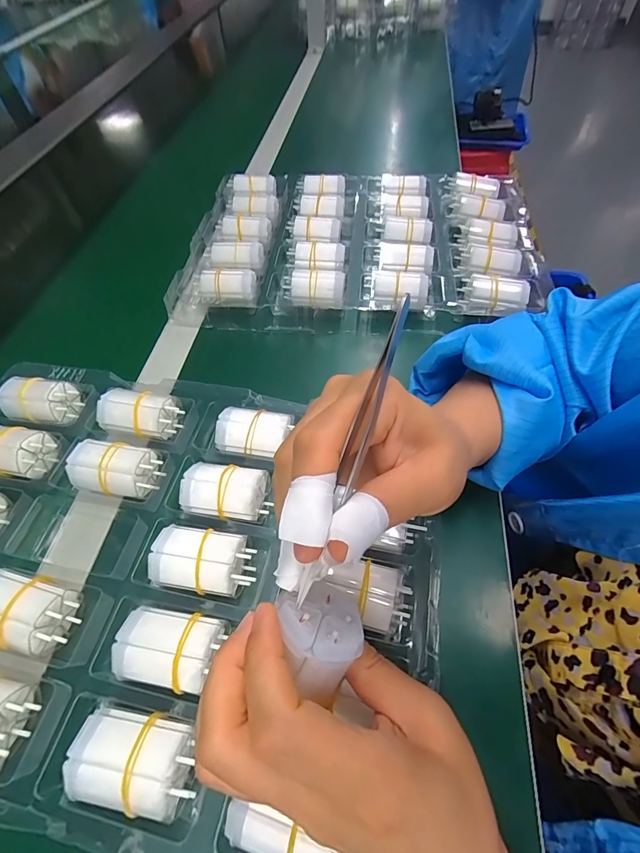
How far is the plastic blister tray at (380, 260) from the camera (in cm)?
47.3
